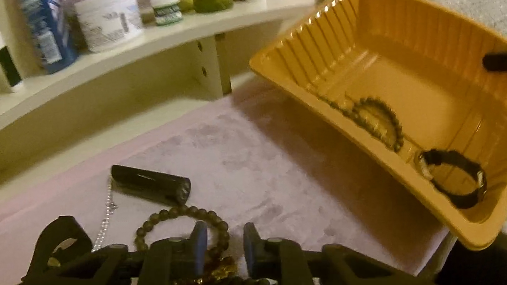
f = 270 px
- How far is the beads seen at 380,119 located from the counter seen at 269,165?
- 12.1 centimetres
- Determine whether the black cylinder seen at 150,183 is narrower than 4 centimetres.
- yes
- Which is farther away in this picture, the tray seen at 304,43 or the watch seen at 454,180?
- the tray
